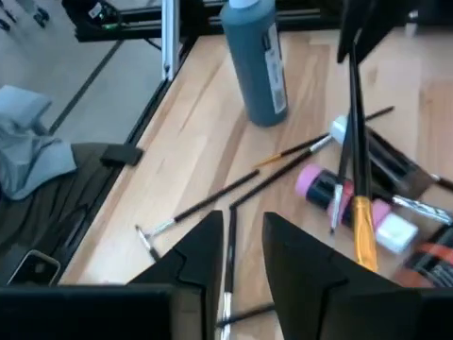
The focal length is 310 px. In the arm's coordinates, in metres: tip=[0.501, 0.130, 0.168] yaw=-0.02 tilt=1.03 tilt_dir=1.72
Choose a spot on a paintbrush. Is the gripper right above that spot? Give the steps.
Paintbrush: pixel (361, 171)
Spot straight below the gripper: (287, 322)
Gap right in the image ≈ 0.049 m
Gap up in the image ≈ 0.028 m
Image right, in the arm's axes = (cos(yaw), sin(yaw)) = (cos(-0.02), sin(-0.02)) = (1.000, -0.020)
Image up, in the arm's axes = (-sin(yaw), cos(yaw)) = (0.020, 1.000)
Move = gap right · image right + gap up · image up = 0.049 · (1.000, -0.020) + 0.028 · (0.020, 1.000) = (0.050, 0.027) m
New position = tip + move = (0.501, 0.130) + (0.050, 0.027) = (0.551, 0.157) m
Distance to move = √(0.050² + 0.027²) = 0.057 m
Lined up (within 0.02 m)? 0.057 ≥ 0.02, so no
